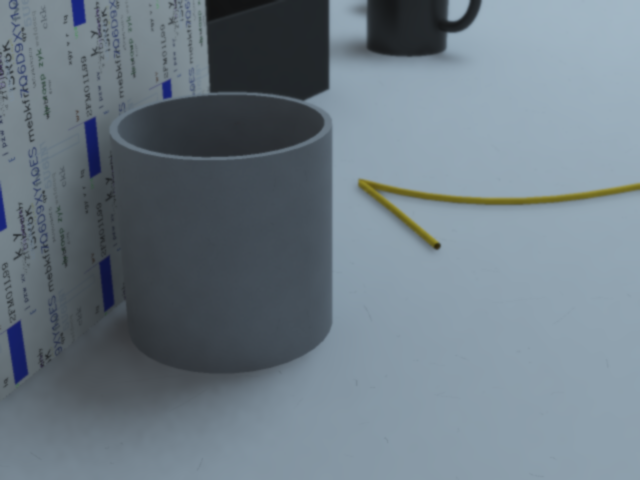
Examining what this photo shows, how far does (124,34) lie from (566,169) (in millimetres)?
290

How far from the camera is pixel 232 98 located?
423 mm

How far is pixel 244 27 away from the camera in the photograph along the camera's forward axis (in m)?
0.638

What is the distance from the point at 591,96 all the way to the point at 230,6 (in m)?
0.278

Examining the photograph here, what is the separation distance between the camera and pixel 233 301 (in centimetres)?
37.1

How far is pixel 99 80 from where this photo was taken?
39.5 centimetres

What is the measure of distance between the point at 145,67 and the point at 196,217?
0.326 feet

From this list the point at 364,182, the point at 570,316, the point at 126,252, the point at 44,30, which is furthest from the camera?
the point at 364,182

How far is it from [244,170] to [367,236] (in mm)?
159

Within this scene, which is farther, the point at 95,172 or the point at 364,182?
the point at 364,182

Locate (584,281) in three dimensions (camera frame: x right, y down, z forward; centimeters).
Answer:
(12.0, 1.9, 45.3)

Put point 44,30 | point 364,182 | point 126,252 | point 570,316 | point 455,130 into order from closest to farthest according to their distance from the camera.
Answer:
point 44,30 < point 126,252 < point 570,316 < point 364,182 < point 455,130

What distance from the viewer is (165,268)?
37.0 cm

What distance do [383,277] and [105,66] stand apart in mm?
155

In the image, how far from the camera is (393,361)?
39.1cm

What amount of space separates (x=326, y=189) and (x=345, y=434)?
9.4 centimetres

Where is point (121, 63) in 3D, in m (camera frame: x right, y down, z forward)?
(-0.081, -0.072, 0.408)

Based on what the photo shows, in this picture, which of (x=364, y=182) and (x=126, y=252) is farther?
(x=364, y=182)

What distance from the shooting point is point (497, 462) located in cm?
33.2

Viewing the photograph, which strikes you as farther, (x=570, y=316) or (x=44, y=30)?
(x=570, y=316)

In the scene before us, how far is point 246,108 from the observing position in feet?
1.393

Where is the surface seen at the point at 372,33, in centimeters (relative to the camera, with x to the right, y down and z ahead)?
(4.4, -17.5, 84.6)

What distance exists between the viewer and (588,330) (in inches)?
16.22
